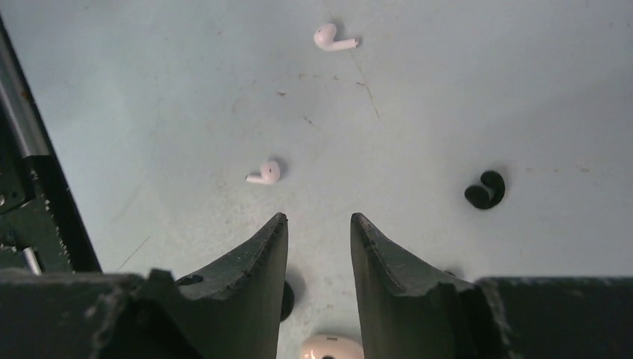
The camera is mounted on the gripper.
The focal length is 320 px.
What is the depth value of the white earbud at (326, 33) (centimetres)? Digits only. 22.9
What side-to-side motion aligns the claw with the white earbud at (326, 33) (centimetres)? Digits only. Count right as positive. 0.6
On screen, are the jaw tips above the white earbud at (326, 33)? no
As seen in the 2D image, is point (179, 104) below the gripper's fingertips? no
